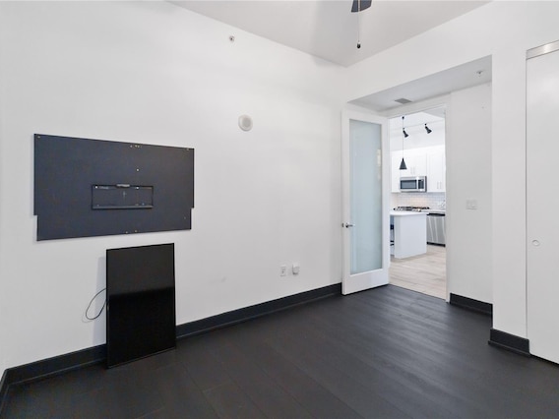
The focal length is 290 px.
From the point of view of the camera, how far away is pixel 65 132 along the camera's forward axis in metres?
2.26

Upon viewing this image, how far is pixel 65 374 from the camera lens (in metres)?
2.24

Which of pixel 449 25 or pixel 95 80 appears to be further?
pixel 449 25

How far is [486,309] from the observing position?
3.30m

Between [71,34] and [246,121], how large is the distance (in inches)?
62.1

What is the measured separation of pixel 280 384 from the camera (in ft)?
6.83

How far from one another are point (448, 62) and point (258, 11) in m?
1.98

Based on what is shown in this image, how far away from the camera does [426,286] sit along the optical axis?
13.9 feet

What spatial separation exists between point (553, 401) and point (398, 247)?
4.32 meters

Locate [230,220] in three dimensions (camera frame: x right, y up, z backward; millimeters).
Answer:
(-516, -120, -3082)

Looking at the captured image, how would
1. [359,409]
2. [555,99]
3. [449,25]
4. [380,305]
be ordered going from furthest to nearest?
1. [380,305]
2. [449,25]
3. [555,99]
4. [359,409]

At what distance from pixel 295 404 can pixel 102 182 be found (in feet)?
7.27

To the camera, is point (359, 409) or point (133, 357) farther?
point (133, 357)

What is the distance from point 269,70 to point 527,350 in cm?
368

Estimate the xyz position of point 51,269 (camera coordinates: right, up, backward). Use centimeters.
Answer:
(-172, -45, -222)

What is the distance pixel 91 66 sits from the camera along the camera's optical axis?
2355 millimetres

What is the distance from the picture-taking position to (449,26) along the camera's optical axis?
9.62ft

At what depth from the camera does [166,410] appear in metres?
1.84

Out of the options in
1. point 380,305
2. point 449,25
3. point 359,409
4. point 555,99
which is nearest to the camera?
point 359,409

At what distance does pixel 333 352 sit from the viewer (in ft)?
8.18

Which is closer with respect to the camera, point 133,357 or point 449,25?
point 133,357

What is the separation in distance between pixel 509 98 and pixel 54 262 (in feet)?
13.0

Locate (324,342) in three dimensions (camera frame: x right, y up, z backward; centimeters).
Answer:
(41, -123, -267)
